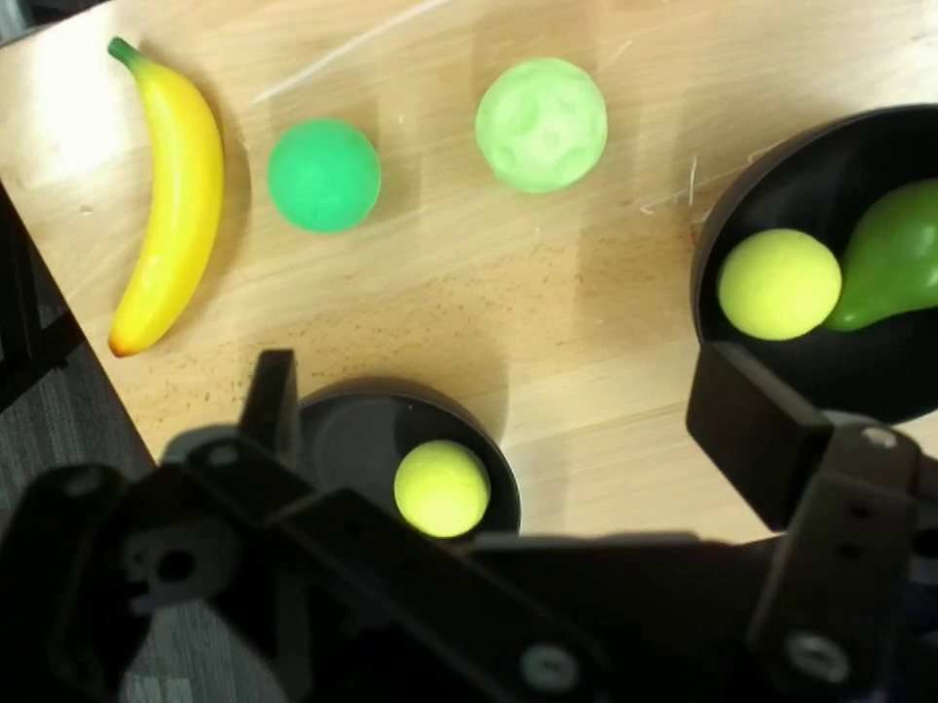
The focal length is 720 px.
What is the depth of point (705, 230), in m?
0.37
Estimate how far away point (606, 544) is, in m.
0.10
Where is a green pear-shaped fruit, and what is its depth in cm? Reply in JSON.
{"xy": [928, 244], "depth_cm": 33.8}
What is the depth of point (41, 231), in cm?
44.3
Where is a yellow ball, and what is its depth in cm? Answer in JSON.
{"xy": [778, 284], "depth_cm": 34.5}
